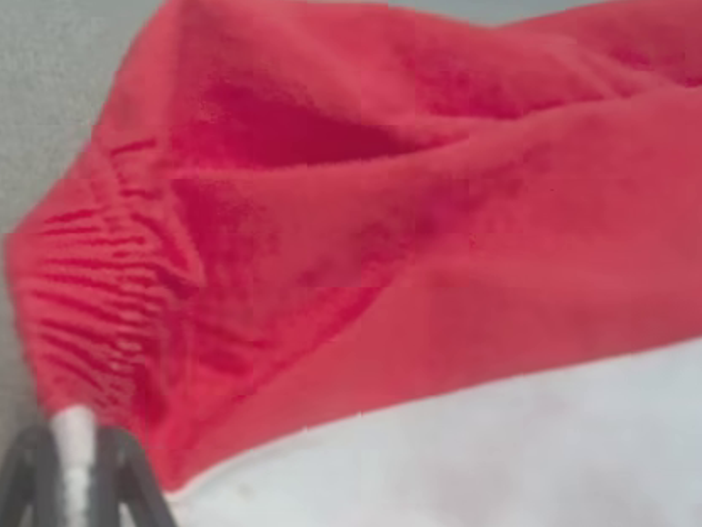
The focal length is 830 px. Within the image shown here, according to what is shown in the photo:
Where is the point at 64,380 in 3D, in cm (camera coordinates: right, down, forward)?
(-3.9, 1.6, 11.2)

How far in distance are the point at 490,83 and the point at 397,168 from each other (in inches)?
1.31

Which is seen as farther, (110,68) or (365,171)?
(110,68)

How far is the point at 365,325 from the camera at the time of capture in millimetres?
141

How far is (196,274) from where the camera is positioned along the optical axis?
0.431 ft

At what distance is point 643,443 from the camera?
139 mm

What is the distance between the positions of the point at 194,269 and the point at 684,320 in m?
0.08

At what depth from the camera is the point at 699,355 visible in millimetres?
150

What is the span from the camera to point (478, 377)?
139 millimetres

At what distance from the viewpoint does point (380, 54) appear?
0.522 ft

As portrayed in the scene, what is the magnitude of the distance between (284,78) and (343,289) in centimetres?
3.6

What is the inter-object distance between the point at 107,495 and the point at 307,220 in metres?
0.07

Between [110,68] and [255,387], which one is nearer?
[255,387]

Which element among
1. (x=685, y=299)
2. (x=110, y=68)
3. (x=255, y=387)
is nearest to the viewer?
(x=255, y=387)

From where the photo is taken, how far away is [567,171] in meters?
0.16

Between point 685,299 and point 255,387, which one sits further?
point 685,299

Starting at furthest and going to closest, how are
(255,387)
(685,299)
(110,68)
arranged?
1. (110,68)
2. (685,299)
3. (255,387)

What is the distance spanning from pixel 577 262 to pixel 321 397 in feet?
0.16

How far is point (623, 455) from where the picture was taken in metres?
0.14

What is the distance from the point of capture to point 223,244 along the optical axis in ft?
0.44

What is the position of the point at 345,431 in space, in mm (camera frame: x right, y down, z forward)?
(0, 26, 131)

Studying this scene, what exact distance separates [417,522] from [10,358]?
75 millimetres

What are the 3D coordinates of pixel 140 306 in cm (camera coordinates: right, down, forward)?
(-3.0, 0.6, 12.3)
